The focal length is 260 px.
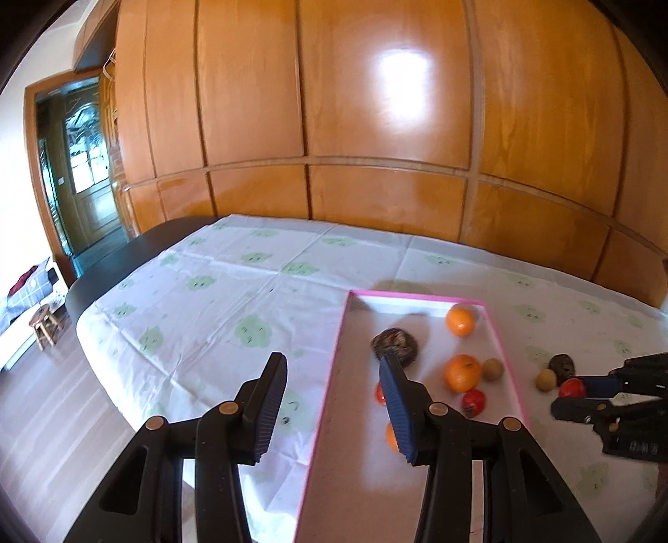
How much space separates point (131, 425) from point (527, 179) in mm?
757

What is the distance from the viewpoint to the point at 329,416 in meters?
0.212

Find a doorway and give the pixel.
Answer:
[79, 180]

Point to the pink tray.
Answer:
[334,368]

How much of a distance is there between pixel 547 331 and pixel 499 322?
9.1cm

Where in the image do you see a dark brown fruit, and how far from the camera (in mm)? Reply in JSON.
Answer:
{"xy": [395, 341], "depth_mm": 252}

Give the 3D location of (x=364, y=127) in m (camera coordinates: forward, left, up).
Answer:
(0.461, -0.070, 0.347)

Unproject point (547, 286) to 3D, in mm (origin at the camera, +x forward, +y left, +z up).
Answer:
(366, -419, 9)

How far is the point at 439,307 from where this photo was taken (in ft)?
1.023

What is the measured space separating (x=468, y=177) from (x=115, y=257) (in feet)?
3.140

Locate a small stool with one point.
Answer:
(44,326)

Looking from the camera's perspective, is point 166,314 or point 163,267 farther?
point 163,267

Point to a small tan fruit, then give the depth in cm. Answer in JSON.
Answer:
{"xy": [493, 369], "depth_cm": 22.2}

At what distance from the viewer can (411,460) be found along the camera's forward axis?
0.062 metres

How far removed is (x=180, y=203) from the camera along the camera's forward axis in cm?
82.9

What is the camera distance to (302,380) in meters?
0.251

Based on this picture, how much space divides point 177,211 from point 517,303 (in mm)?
1120

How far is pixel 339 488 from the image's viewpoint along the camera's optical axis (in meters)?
0.157

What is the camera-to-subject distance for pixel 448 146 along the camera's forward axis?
0.414 m

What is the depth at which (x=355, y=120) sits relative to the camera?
0.460 m

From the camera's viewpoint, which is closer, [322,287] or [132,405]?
[132,405]

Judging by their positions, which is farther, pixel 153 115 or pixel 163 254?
pixel 153 115
